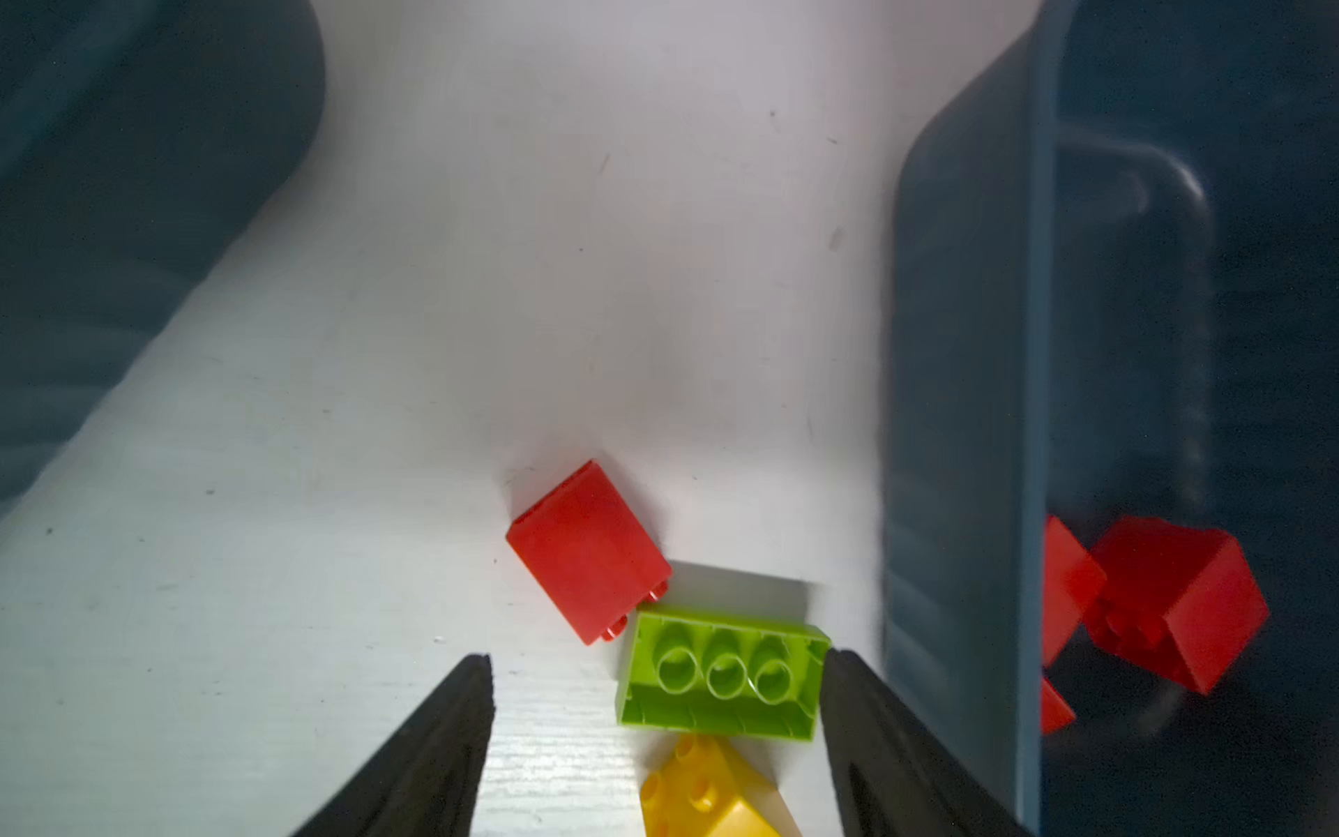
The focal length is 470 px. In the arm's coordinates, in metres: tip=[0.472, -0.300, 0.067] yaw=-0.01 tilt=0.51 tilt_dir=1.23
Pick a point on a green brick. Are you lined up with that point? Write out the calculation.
Green brick: pixel (718, 675)
Spot straight below the gripper: (629, 603)
Error right in the picture ~ 0.029 m
Error up in the picture ~ -0.027 m
Picture right, in the arm's axes = (cos(yaw), sin(yaw)) = (cos(-0.01), sin(-0.01)) = (1.000, -0.010)
Picture up, in the arm's axes = (-sin(yaw), cos(yaw)) = (0.010, 1.000)
Move = error right * picture right + error up * picture up = 0.029 * (1.000, -0.010) + (-0.027) * (0.010, 1.000) = (0.029, -0.027) m
Goal = tip + move = (0.472, -0.300) + (0.029, -0.027) = (0.501, -0.327) m
Length of the move = sqrt(0.029**2 + (-0.027)**2) = 0.040 m
Lined up (within 0.02 m)? 0.040 >= 0.02, so no
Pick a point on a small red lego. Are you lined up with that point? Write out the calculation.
Small red lego: pixel (1071, 573)
Spot straight below the gripper: (629, 603)
Error right in the picture ~ 0.151 m
Error up in the picture ~ 0.001 m
Picture right, in the arm's axes = (cos(yaw), sin(yaw)) = (cos(-0.01), sin(-0.01)) = (1.000, -0.010)
Picture up, in the arm's axes = (-sin(yaw), cos(yaw)) = (0.010, 1.000)
Move = error right * picture right + error up * picture up = 0.151 * (1.000, -0.010) + 0.001 * (0.010, 1.000) = (0.151, -0.001) m
Goal = tip + move = (0.472, -0.300) + (0.151, -0.001) = (0.623, -0.301) m
Length of the move = sqrt(0.151**2 + (-0.001)**2) = 0.151 m
Lined up (within 0.02 m)? 0.151 >= 0.02, so no
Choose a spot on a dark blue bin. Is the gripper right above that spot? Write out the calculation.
Dark blue bin: pixel (1113, 329)
Spot straight below the gripper: (629, 603)
Error right in the picture ~ 0.188 m
Error up in the picture ~ 0.082 m
Picture right, in the arm's axes = (cos(yaw), sin(yaw)) = (cos(-0.01), sin(-0.01)) = (1.000, -0.010)
Picture up, in the arm's axes = (-sin(yaw), cos(yaw)) = (0.010, 1.000)
Move = error right * picture right + error up * picture up = 0.188 * (1.000, -0.010) + 0.082 * (0.010, 1.000) = (0.189, 0.080) m
Goal = tip + move = (0.472, -0.300) + (0.189, 0.080) = (0.661, -0.220) m
Length of the move = sqrt(0.189**2 + 0.080**2) = 0.205 m
Lined up (within 0.02 m)? 0.205 >= 0.02, so no
